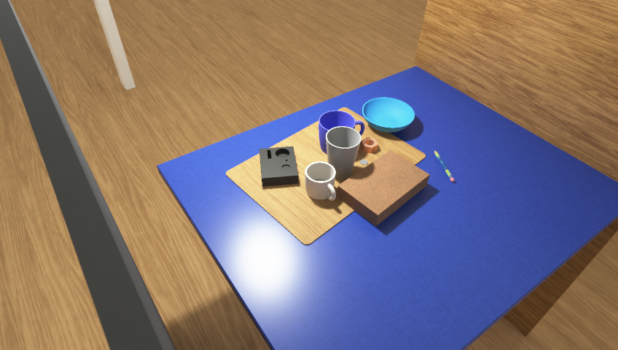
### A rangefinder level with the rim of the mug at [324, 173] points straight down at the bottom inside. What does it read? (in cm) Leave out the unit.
5.1

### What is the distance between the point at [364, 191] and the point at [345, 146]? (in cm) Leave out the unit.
14.2

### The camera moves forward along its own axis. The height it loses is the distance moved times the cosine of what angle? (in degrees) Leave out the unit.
46

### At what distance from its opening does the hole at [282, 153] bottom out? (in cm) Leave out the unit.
1.6

